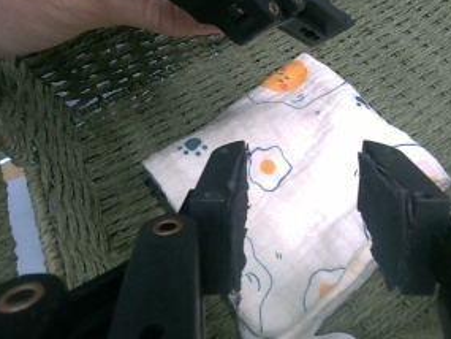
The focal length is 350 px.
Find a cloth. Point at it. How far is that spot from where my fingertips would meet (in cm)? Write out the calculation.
Where the fingertips would meet: pixel (302, 168), depth ≈ 11.2 cm
Cloth: pixel (304, 121), depth ≈ 22.7 cm
Ahead = object depth - fingertip depth = 22.7 - 11.2 = 11.5 cm
Right of the fingertips ≈ 1.1 cm
Down from the fingertips ≈ -2.4 cm
Distance = √(ahead² + right² + down²) = √(11.5² + 1.1² + (-2.4)²) = 11.8 cm
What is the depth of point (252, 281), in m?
0.181
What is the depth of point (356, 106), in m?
0.226
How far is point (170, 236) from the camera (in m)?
0.066
